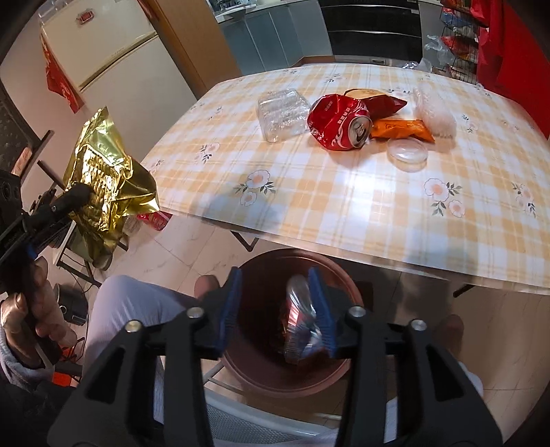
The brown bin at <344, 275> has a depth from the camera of 0.323 m.
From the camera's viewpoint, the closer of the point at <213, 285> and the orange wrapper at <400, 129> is the orange wrapper at <400, 129>.
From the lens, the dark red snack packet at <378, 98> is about 0.295 m away.
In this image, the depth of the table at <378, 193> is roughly 0.252 m.
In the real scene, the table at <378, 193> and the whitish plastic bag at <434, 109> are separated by 0.192 m, point to point.
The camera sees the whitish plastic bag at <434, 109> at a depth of 0.236 m.
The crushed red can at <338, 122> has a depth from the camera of 0.285 m.
